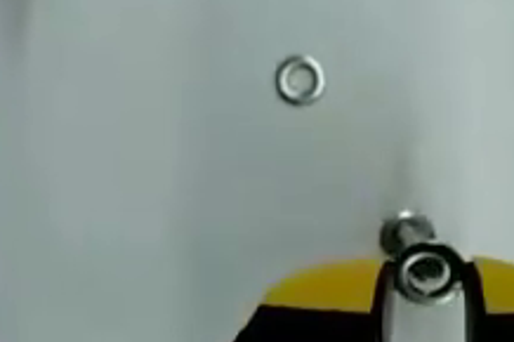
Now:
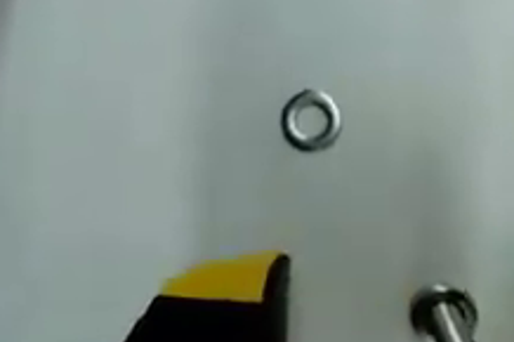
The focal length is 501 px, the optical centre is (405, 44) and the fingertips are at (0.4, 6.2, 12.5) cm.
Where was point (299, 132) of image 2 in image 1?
[290, 90]
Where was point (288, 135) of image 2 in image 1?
[280, 92]
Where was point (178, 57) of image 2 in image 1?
[185, 29]
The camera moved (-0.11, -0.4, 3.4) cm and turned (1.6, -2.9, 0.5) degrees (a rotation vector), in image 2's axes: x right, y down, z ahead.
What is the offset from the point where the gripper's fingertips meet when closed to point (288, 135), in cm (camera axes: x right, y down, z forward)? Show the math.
Same point in image 1: (280, 92)
Lens distortion: small
Corrected for the turn = (280, 92) rotated by (-1.6, 2.9, -0.5) degrees = (307, 107)
Disparity in y = 107 - 135 = -28 px
Pixels from centre = 107 - 44 = 63 px
Depth = (focal length × move down - pixels from centre × move ahead) / disparity = (501 × (-0.4) - 63 × 3.4) / (-28) = (-200.4 - 214.2) / (-28) = -414.6 / (-28) = 14.8 cm
Right of the camera ≈ -3.6 cm
Down from the camera ≈ 2.8 cm
Offset = (right, down, depth) - fingertips = (-3.6, 2.8, 14.8) - (0.4, 6.2, 12.5) = (-4.0, -3.4, 2.3) cm
Would closing now pinch that exact spot? no
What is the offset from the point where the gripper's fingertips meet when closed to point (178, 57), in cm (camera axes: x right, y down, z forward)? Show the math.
Same point in image 1: (185, 29)
Lens distortion: noticeable, but triangulation still works here
Corrected for the turn = (185, 29) rotated by (-1.6, 2.9, -0.5) degrees = (215, 45)
Disparity in x = 215 - 178 = 37 px
Pixels from centre = 215 - 405 = -190 px
Depth = (focal length × move right - pixels from centre × move ahead) / disparity = (501 × (-0.11) - (-190) × 3.4) / 37 = (-55.11 - (-646)) / 37 = 590.89 / 37 = 16.0 cm
Right of the camera ≈ -7.8 cm
Down from the camera ≈ 0.5 cm
Offset = (right, down, depth) - fingertips = (-7.8, 0.5, 16.0) - (0.4, 6.2, 12.5) = (-8.2, -5.7, 3.5) cm
Would closing now pinch that exact spot? no
